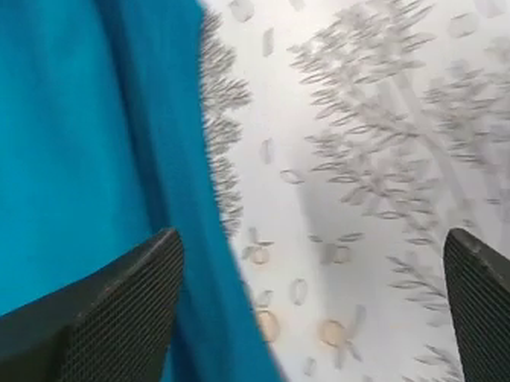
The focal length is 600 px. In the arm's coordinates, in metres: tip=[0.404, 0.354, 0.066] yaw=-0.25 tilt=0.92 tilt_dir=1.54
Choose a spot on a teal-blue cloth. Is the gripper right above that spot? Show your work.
Teal-blue cloth: pixel (17, 139)
Where the gripper would land: (353, 226)
Error right in the picture ≈ -0.106 m
Error up in the picture ≈ 0.028 m
Picture right, in the arm's axes = (cos(yaw), sin(yaw)) = (cos(-0.25), sin(-0.25)) = (0.969, -0.247)
Picture up, in the arm's axes = (-sin(yaw), cos(yaw)) = (0.247, 0.969)
Move = error right × picture right + error up × picture up = -0.106 × (0.969, -0.247) + 0.028 × (0.247, 0.969) = (-0.096, 0.053) m
New position = tip + move = (0.404, 0.354) + (-0.096, 0.053) = (0.308, 0.407) m
Length of the move = √((-0.096)² + 0.053²) = 0.110 m
Lined up (within 0.02 m)? 0.110 ≥ 0.02, so no
